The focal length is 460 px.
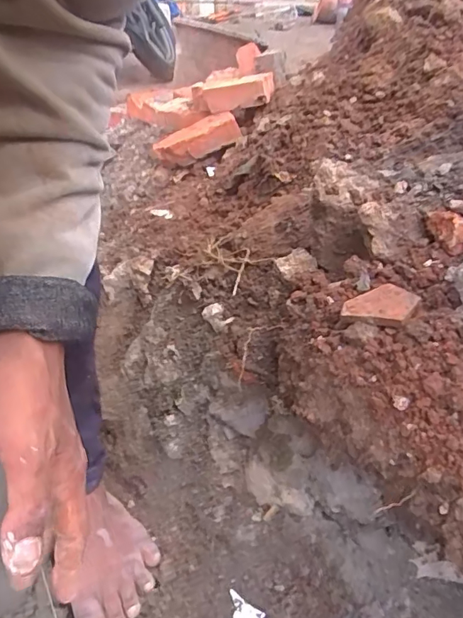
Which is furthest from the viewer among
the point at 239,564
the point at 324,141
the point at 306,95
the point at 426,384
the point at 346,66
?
the point at 346,66

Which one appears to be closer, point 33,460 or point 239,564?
point 33,460

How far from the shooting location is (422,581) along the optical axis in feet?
1.246

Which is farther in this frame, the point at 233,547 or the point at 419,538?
the point at 233,547

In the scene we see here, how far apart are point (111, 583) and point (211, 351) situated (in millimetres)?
260

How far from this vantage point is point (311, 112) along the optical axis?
70.1cm

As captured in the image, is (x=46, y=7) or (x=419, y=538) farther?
(x=419, y=538)

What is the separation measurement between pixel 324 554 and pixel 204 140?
2.135 ft

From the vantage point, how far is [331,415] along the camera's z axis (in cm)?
34.6

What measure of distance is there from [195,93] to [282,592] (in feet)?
2.618

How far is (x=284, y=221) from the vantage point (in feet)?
1.825

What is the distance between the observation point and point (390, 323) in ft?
1.122

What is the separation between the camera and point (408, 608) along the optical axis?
0.371m

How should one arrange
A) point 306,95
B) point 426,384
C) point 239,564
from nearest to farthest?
point 426,384
point 239,564
point 306,95

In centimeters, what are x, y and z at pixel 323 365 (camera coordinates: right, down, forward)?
(7.1, 4.4, 36.1)

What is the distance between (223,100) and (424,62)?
0.329 m

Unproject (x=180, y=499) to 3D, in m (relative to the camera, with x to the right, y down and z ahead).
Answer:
(-0.057, 0.213, 0.520)

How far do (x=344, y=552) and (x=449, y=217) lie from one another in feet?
0.997

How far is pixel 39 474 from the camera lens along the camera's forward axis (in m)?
0.245

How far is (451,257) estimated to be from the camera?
0.370 metres

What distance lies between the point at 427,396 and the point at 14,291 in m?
0.261

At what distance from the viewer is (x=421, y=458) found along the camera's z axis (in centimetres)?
28.2

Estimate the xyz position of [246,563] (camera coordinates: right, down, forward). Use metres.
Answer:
(0.015, 0.253, 0.461)
